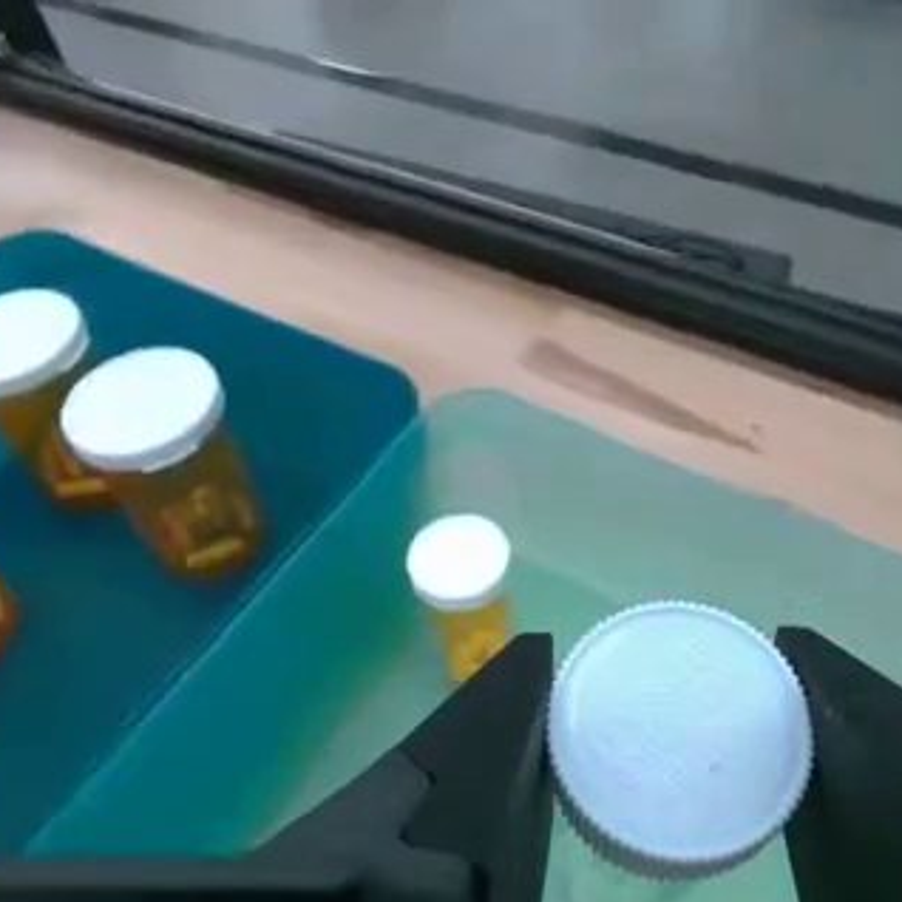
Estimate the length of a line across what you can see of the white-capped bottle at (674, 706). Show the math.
True size ≈ 2.7 cm
Edge pixels: (660, 601), (699, 877)
Size in the image = √((699 - 660)² + (877 - 601)²) = 279 px
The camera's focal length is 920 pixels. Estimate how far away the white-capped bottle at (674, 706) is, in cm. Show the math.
Depth = focal length · true size / size in the image = 920 · 2.7 / 279 = 8.9 cm
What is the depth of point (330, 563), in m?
0.249
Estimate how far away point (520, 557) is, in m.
0.317
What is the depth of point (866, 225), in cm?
187.5
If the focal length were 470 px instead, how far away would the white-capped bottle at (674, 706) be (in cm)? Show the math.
Depth = focal length · true size / size in the image = 470 · 2.7 / 279 = 4.5 cm
